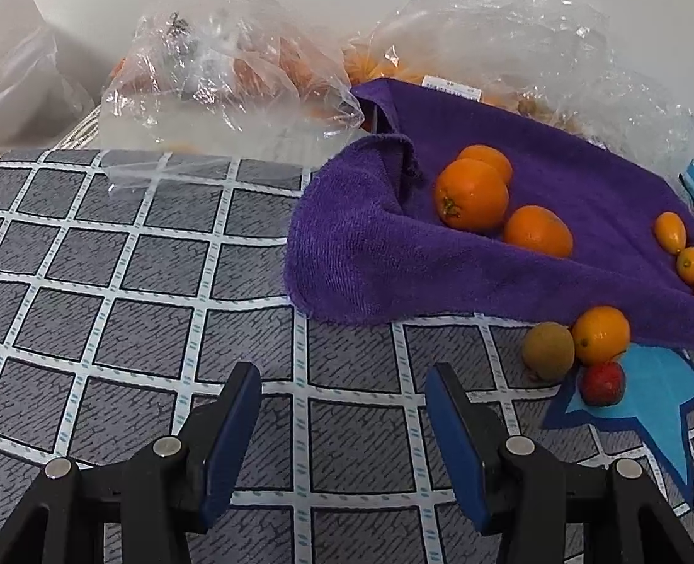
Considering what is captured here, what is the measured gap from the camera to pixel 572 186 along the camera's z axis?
297 mm

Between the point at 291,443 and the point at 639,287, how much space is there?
0.610 ft

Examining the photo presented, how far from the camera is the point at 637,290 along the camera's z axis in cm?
16.3

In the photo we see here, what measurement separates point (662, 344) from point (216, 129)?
320 millimetres

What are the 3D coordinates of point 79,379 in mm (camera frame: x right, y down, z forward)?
(-102, 38, 119)

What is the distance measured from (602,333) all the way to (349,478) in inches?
5.22

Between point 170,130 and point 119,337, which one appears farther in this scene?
point 170,130

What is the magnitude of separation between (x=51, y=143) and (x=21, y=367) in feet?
1.126

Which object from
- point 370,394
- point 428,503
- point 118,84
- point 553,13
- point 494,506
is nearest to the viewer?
point 494,506

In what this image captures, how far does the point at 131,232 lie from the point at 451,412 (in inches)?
6.55

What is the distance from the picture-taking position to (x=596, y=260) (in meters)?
0.225

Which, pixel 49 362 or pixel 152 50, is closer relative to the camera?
pixel 49 362

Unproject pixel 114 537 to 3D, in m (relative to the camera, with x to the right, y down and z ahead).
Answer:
(-0.073, 0.081, 0.086)

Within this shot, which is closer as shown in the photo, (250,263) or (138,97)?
(250,263)

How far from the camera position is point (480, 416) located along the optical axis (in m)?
0.087

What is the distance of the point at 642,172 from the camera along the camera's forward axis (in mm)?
308

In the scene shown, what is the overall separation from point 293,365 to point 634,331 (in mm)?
188

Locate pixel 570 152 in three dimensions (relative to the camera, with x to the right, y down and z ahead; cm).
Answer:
(21.2, -12.1, 30.8)

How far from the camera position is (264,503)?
107mm

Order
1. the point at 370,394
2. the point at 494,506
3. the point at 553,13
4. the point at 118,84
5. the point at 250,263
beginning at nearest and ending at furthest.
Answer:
the point at 494,506
the point at 370,394
the point at 250,263
the point at 118,84
the point at 553,13

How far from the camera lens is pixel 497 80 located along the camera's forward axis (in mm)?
356

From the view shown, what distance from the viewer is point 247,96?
0.239 m

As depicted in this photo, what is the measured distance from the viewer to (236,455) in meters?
0.084
